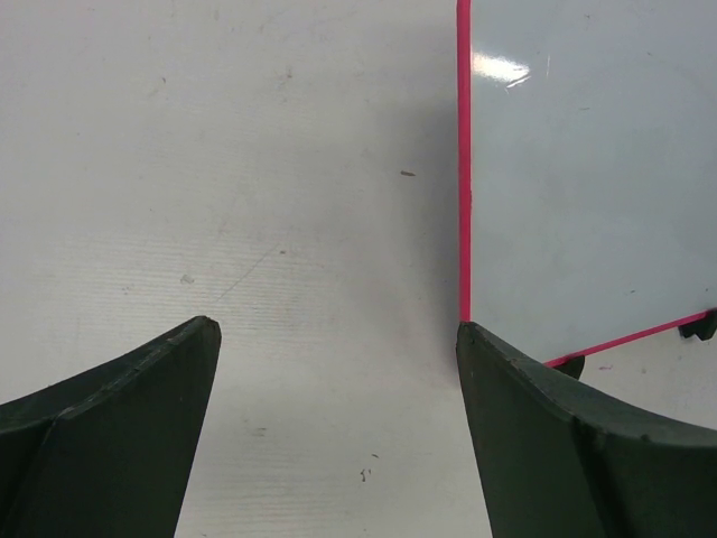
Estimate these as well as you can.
* **point <702, 380> camera range:** 17.5 in.
* **camera-to-point <376, 473> distance:** 14.0 in.
* **point <441, 344> distance from viewpoint:** 15.2 in.
* **line length point <641, 242> to point <441, 344>:** 6.6 in.
* **viewer distance to point <24, 119>:** 13.3 in.
* **distance from camera to point <304, 145>:** 15.2 in.
* **point <641, 242> camera depth:** 14.3 in.
* **point <158, 408> depth (from camera):** 4.2 in.
